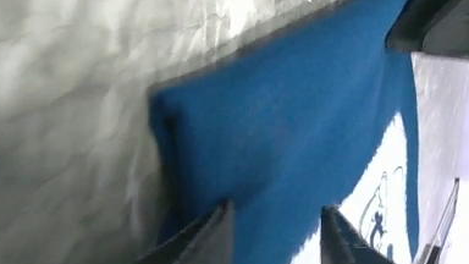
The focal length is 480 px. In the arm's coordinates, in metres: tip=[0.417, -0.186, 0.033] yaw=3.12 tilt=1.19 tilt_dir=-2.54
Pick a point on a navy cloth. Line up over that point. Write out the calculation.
Navy cloth: pixel (276, 133)
Spot straight below the gripper: (245, 208)
Error right in the image ≈ 0.018 m
Error up in the image ≈ 0.020 m
Image right, in the arm's axes = (cos(yaw), sin(yaw)) = (cos(3.12), sin(3.12)) = (-1.000, 0.022)
Image up, in the arm's axes = (-sin(yaw), cos(yaw)) = (-0.022, -1.000)
Move = error right × image right + error up × image up = 0.018 × (-1.000, 0.022) + 0.020 × (-0.022, -1.000) = (-0.018, -0.020) m
Goal = tip + move = (0.417, -0.186) + (-0.018, -0.020) = (0.399, -0.206) m
Distance to move = √((-0.018)² + (-0.020)²) = 0.027 m
Lined up before the move (within 0.02 m)? 0.027 ≥ 0.02, so no
